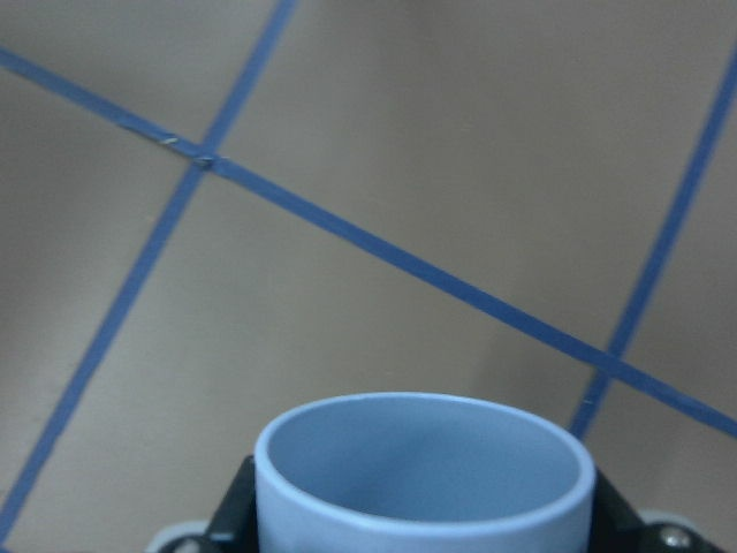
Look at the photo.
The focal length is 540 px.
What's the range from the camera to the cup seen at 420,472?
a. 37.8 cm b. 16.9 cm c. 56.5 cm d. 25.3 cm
b
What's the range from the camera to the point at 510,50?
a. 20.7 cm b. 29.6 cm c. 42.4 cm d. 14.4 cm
b
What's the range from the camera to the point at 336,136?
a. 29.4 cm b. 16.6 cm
a
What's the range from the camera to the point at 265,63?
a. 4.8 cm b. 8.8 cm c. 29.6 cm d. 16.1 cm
c
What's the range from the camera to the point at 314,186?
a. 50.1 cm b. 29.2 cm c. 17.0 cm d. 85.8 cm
b
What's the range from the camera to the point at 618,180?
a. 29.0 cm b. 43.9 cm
a
